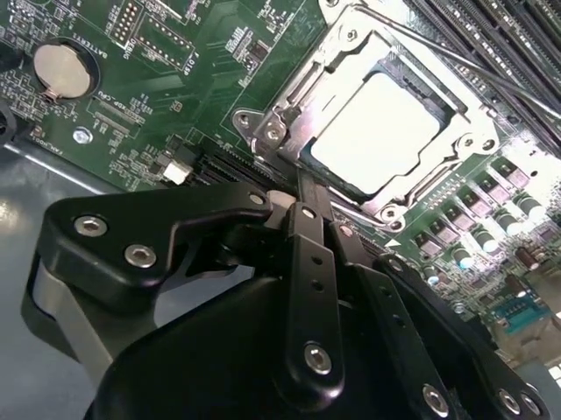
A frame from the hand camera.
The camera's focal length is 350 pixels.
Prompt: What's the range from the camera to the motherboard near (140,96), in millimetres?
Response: Roughly 142 millimetres from the viewpoint.

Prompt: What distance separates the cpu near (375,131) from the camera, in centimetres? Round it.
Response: Its depth is about 14 centimetres.

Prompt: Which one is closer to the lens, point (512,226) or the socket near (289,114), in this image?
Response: Pretty sure it's the socket near (289,114).

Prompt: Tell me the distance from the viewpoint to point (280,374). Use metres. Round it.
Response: That's 0.06 metres.

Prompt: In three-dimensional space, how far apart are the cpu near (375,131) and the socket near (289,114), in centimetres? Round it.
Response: It's about 4 centimetres.

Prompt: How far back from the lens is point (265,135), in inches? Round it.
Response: It's 6 inches away.

